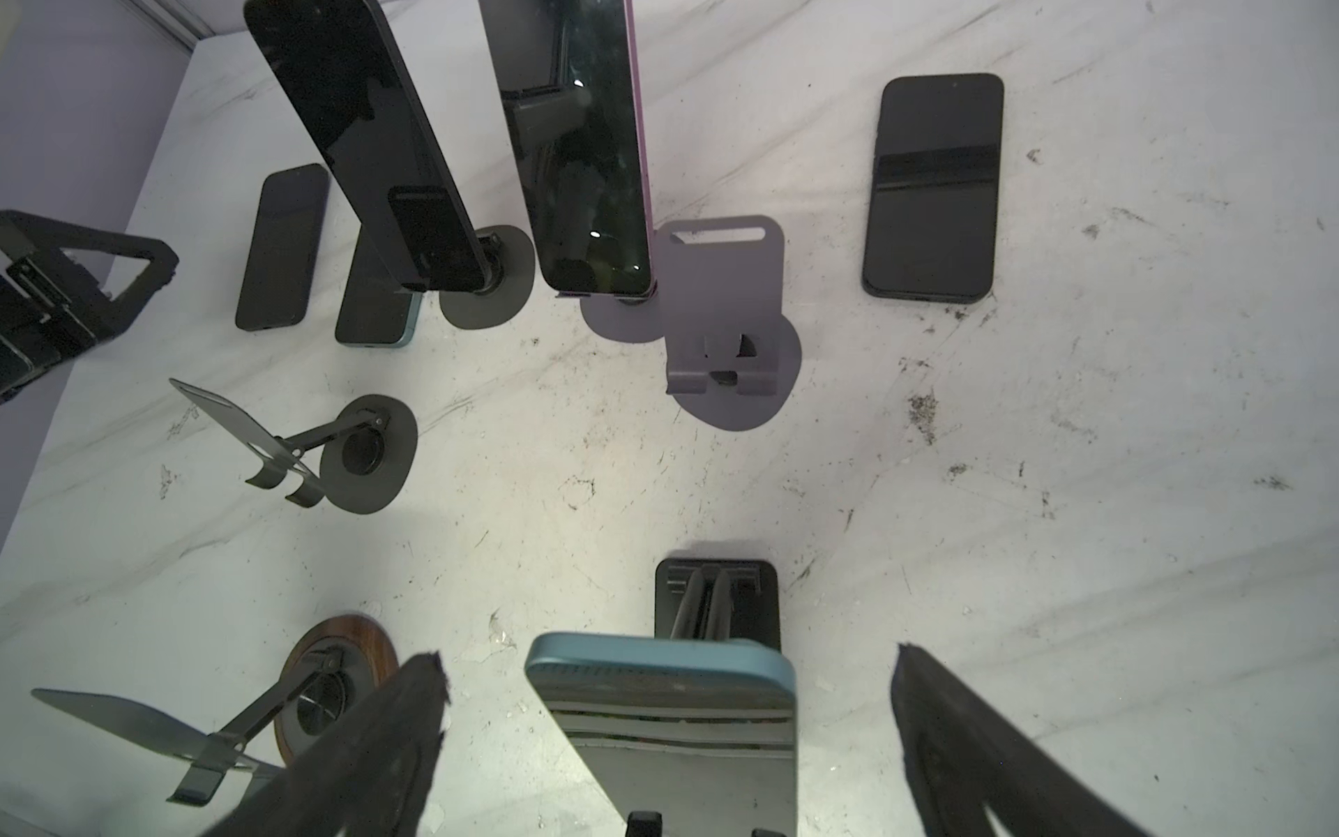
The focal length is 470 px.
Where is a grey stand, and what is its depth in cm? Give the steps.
Pixel: (732, 344)
Opposite edges: (663, 330), (784, 318)
Size in pixels = √((784 − 663)² + (330 − 318)²) = 122 px
Actual size ≈ 6.0 cm
Distance from the camera = focal length × actual size / size in pixels = 470 × 6.0 / 122 = 23.1 cm
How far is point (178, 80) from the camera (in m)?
0.574
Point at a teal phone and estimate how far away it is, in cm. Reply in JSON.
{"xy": [671, 713], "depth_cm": 12.6}
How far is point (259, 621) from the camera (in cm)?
34.3
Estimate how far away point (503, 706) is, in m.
0.287
